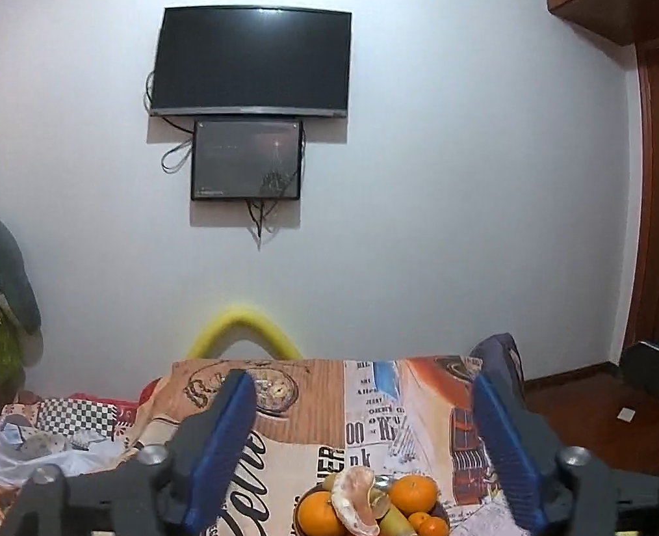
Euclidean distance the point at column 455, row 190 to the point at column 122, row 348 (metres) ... 1.5
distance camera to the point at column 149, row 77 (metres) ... 1.3
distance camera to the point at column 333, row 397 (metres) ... 0.7
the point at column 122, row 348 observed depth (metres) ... 1.4
